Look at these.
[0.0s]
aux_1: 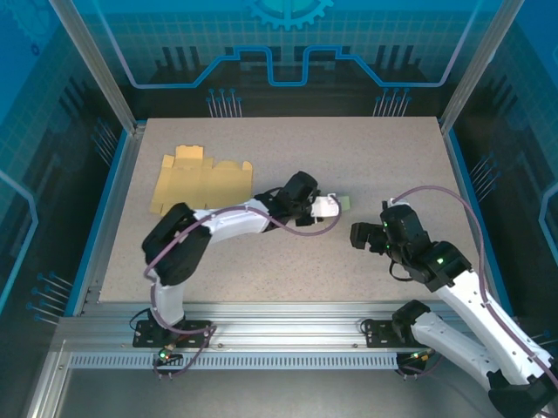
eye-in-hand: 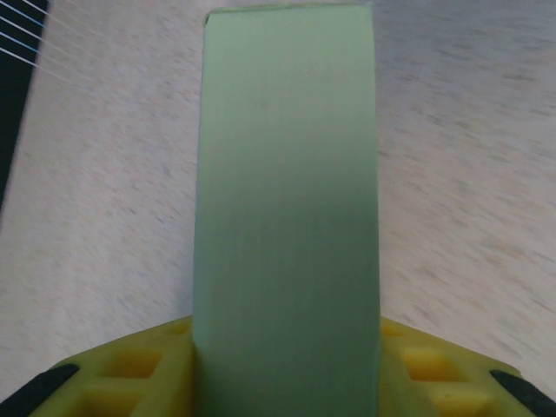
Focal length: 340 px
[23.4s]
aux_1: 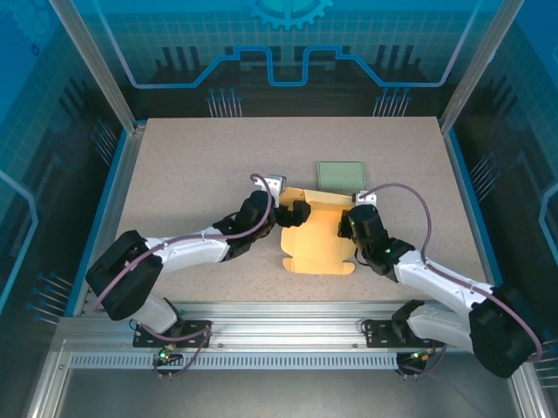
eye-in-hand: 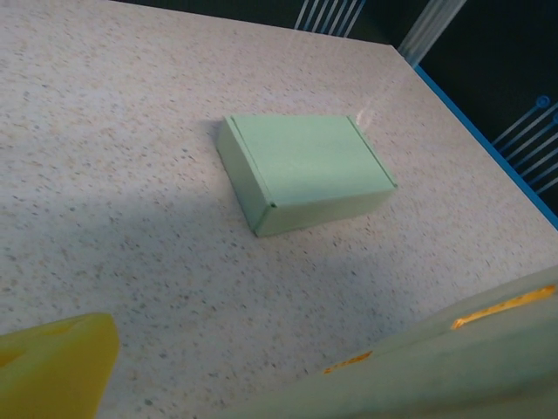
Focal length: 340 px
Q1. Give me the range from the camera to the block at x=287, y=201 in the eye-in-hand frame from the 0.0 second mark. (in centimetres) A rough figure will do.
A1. 7 centimetres

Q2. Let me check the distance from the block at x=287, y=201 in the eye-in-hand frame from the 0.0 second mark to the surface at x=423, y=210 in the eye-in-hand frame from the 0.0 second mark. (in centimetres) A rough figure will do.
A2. 11 centimetres

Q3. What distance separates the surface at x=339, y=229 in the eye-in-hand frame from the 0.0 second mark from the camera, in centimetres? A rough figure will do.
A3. 7 centimetres

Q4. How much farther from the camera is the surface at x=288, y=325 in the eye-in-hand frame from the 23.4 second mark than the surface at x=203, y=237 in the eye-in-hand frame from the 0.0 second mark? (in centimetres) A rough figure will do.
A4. 18 centimetres

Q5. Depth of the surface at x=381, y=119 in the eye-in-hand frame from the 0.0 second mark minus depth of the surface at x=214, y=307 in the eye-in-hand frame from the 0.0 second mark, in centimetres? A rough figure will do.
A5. 11 centimetres

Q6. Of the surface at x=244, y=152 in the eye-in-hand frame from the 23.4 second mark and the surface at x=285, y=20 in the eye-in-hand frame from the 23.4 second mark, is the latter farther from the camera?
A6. Yes

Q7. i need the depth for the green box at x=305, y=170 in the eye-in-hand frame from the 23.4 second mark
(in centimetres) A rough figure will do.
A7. 30 centimetres

